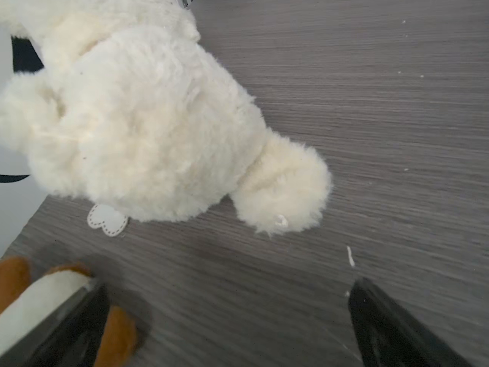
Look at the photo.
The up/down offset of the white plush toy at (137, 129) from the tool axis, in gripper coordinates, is 4.8 cm up.
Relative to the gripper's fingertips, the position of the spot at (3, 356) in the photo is lower.
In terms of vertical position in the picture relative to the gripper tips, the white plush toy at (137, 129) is further up.
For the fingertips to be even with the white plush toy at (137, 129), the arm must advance 3.6 cm.
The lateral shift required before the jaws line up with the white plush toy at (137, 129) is 3.5 cm left.
